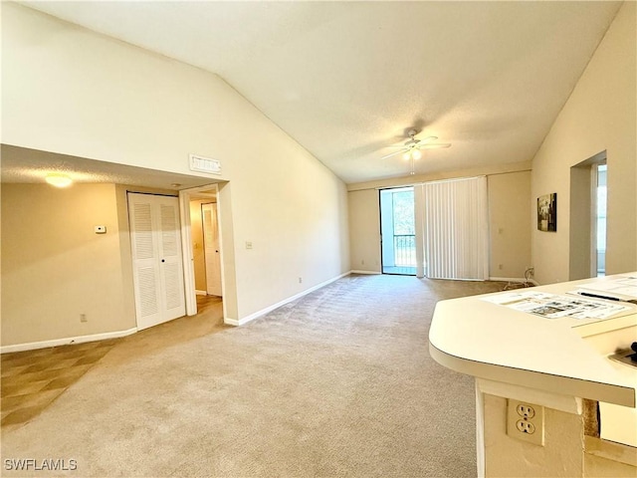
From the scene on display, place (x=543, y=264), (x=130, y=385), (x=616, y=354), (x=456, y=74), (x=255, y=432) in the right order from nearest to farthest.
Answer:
1. (x=616, y=354)
2. (x=255, y=432)
3. (x=130, y=385)
4. (x=456, y=74)
5. (x=543, y=264)

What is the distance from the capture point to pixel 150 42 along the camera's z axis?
2680mm

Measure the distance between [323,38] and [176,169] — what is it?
2.14 meters

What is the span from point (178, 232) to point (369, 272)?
4852mm

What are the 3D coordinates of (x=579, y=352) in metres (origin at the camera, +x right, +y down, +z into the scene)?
(0.63, 0.27, 0.65)

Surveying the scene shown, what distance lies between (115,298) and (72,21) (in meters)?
3.04

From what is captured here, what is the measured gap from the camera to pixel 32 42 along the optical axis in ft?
6.77

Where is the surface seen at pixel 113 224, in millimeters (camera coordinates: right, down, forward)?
(-2758, -195, 3615)

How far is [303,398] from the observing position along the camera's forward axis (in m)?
2.16

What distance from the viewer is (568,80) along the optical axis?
311 centimetres

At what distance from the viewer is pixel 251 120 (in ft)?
13.4

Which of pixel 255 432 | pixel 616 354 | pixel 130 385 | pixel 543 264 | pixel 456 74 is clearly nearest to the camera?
pixel 616 354

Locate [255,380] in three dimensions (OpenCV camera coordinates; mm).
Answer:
(-575, 1290, 2439)

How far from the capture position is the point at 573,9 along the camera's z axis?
7.50 ft

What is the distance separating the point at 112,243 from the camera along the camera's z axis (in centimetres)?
362

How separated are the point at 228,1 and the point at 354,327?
368 centimetres

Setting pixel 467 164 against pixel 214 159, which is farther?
pixel 467 164

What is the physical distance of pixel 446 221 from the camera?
6180mm

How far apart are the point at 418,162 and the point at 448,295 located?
9.05ft

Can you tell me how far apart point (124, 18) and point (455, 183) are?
20.0 feet

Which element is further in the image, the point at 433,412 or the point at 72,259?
the point at 72,259

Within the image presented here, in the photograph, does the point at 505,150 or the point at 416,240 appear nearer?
the point at 505,150

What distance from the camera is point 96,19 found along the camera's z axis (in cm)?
227
